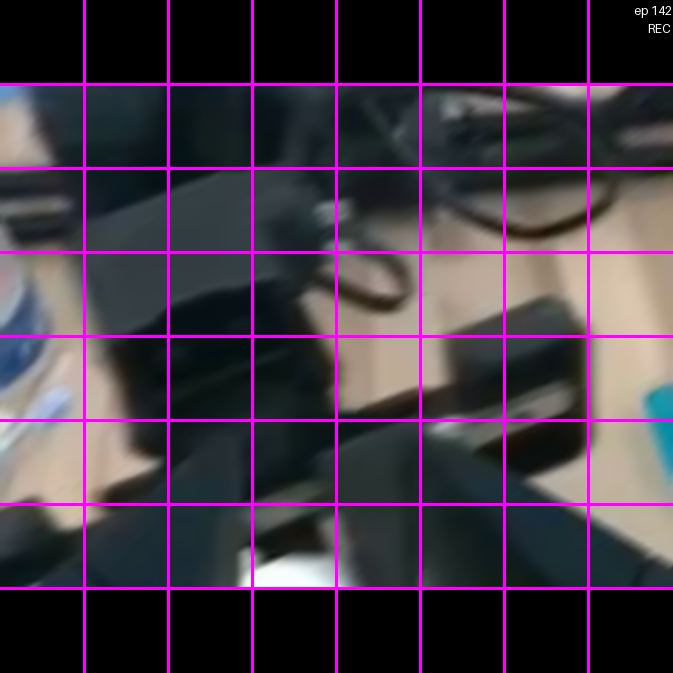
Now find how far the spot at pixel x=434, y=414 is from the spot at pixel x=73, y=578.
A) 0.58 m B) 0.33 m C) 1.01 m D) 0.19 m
D

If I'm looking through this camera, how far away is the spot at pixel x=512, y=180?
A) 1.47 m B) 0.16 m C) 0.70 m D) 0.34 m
C

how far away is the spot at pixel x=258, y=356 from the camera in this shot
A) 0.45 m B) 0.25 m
B

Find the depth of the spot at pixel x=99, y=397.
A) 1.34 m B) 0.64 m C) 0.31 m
B

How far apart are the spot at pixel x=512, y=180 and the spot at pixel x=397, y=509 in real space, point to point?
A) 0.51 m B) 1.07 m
A

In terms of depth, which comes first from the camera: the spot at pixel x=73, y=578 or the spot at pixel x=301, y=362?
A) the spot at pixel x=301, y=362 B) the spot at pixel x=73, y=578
B

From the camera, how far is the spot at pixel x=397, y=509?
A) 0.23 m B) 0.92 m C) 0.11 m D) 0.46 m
A

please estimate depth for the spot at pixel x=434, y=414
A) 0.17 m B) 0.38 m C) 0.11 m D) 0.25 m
D

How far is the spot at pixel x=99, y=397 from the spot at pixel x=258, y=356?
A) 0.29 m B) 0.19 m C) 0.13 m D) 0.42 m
D

